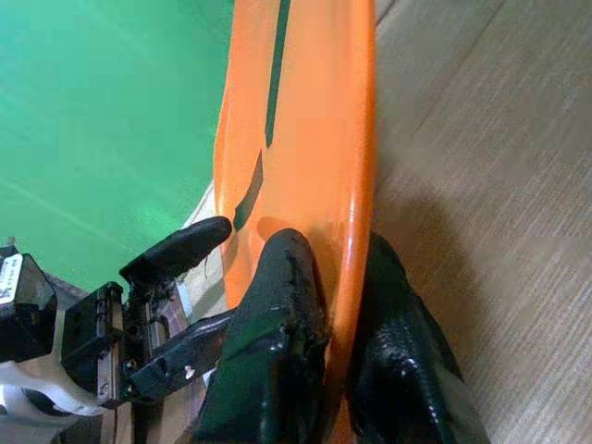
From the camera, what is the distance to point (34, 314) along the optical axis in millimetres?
166

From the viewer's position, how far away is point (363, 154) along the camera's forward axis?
62 mm

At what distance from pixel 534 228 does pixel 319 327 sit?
87 mm

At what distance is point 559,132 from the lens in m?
0.121

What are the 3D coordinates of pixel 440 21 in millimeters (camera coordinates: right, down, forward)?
(80, -108, 205)

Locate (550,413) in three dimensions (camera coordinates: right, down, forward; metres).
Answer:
(0.062, 0.047, 0.091)

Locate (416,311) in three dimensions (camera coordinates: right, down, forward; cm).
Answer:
(2.1, 1.6, 6.4)

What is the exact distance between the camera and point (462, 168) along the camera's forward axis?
5.71 inches

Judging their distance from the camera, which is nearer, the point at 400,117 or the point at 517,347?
the point at 517,347

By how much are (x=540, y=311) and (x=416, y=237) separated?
0.175 feet

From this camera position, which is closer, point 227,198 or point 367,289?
point 367,289

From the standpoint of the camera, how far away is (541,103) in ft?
0.431

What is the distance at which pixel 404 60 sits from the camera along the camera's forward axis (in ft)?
0.704

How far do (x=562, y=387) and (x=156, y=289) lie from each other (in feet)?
0.720

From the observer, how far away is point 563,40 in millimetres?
137

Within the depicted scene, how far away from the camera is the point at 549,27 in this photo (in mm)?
145

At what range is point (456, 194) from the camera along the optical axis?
0.466ft

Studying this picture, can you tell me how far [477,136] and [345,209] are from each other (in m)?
0.108

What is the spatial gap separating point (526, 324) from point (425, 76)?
134mm

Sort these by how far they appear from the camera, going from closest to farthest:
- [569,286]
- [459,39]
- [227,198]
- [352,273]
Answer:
[352,273] → [569,286] → [459,39] → [227,198]

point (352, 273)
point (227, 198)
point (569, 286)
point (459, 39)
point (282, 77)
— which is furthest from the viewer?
point (227, 198)

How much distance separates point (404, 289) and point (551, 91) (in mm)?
111

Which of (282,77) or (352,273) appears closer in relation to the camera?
(352,273)
